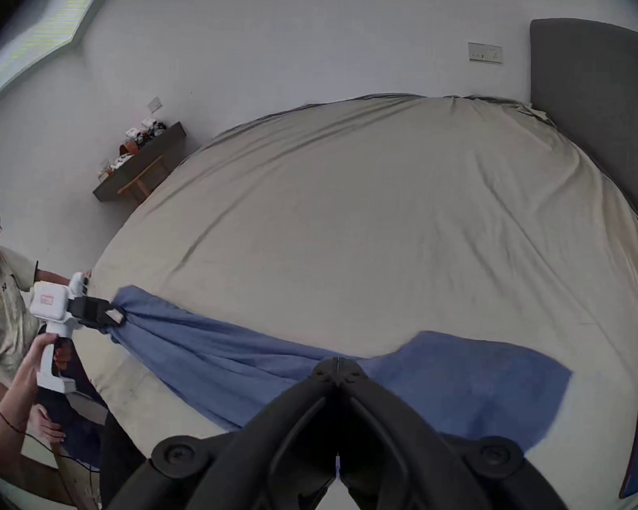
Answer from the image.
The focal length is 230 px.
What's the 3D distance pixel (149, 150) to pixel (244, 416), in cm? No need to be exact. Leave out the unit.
173
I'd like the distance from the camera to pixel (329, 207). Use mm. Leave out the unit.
436
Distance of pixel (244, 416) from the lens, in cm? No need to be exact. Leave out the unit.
21
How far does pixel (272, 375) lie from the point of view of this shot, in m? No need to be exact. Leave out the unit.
0.23
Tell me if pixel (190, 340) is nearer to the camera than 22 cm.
no
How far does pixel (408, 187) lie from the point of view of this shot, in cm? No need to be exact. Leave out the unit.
41
